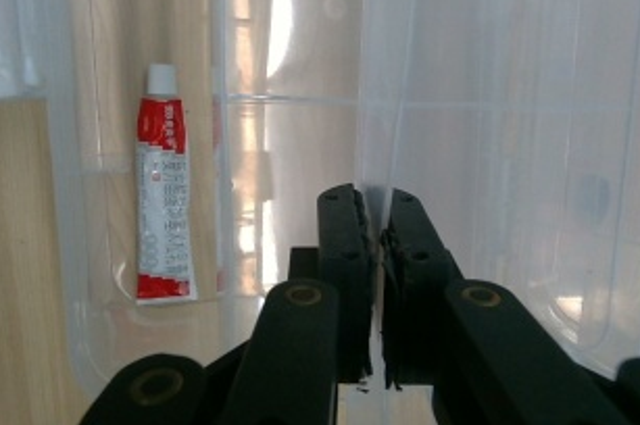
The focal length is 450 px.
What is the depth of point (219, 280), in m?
0.282
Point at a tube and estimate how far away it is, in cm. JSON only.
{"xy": [163, 211], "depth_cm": 24.9}
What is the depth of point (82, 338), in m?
0.259
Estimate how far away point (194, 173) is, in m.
0.262
